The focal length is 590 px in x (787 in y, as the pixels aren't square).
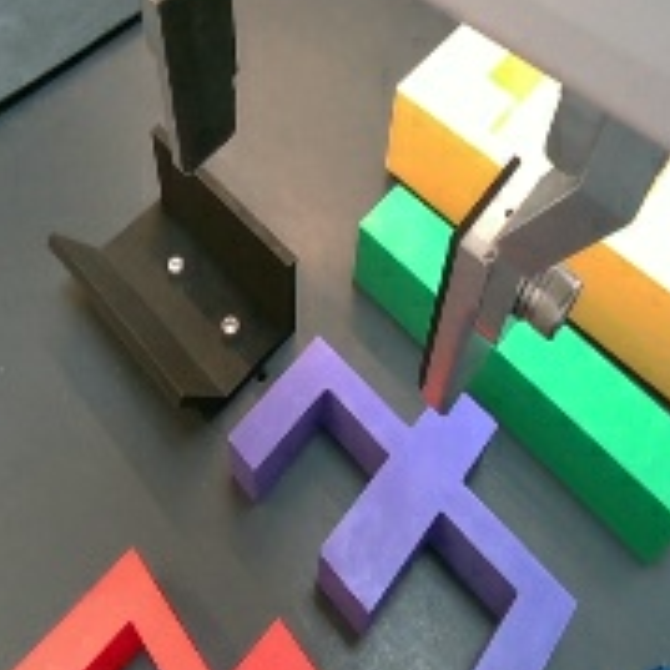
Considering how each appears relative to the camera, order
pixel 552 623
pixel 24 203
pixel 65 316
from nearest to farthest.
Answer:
pixel 552 623
pixel 65 316
pixel 24 203

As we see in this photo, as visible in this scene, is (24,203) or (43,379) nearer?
(43,379)

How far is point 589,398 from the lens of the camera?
30.4 cm

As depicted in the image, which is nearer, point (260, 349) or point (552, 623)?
point (552, 623)

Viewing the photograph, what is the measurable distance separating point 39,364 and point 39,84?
0.205 metres

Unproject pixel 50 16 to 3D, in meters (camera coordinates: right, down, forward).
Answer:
(-0.221, -0.186, 0.440)

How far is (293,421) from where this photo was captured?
291 millimetres

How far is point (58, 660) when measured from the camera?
0.755ft

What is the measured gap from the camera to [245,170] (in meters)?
0.413

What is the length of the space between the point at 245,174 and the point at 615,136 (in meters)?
0.336

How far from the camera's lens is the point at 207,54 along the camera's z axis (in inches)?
5.89

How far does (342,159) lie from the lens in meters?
0.425

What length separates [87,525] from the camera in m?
0.288

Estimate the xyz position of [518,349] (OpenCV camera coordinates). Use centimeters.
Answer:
(9.5, 0.6, 31.4)

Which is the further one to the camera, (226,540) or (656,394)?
(656,394)

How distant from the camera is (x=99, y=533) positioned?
286mm

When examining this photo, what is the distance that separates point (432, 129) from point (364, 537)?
20.2 cm

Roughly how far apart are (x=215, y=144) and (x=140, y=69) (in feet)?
1.103

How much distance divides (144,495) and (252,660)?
3.82 inches

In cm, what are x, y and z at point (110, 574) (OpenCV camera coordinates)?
(-10.0, 8.0, 24.8)

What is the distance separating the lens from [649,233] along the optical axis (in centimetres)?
33.5

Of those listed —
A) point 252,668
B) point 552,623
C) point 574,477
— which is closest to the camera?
point 252,668
